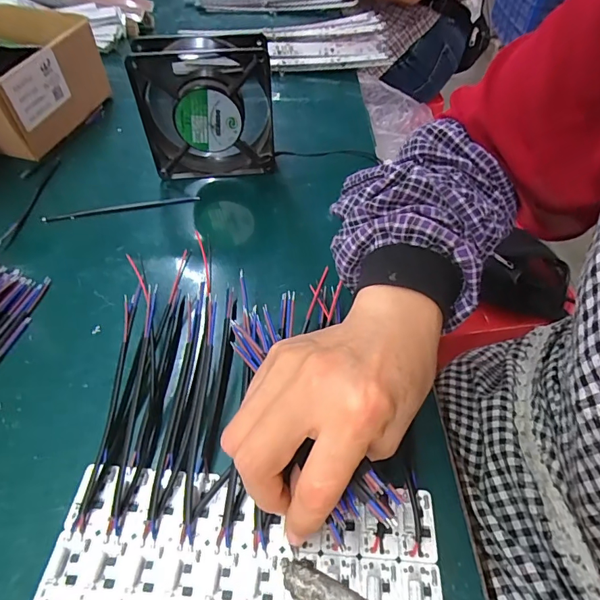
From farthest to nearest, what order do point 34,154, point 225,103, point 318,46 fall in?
1. point 318,46
2. point 34,154
3. point 225,103

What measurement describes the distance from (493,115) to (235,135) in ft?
0.751

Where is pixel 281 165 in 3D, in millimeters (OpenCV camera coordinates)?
(-19, -140, 440)

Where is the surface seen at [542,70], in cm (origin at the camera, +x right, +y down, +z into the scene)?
(15.1, -14.3, 26.4)

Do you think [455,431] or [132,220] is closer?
[455,431]

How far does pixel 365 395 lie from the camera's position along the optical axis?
180 mm

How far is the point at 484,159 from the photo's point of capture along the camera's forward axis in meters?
0.302

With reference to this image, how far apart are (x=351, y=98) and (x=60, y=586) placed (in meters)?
0.579

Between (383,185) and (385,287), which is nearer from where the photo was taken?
(385,287)

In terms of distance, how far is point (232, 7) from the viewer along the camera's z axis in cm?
79.1

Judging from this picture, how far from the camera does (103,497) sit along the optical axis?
0.781 ft

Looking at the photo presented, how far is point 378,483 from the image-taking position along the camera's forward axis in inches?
7.14

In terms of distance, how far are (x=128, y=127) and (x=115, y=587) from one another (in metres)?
0.461

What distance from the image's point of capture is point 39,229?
15.04 inches

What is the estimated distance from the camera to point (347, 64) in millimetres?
592

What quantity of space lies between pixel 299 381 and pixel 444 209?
0.522 ft

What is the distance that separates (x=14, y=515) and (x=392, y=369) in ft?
0.730

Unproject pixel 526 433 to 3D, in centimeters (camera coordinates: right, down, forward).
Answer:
(16.7, 9.8, 31.2)

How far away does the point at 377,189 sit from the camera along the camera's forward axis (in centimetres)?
29.4

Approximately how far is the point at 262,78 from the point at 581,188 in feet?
0.878

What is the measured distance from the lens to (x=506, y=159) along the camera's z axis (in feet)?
0.999

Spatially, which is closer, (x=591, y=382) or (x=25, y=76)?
(x=591, y=382)

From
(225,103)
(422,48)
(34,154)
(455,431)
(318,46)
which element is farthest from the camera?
(422,48)
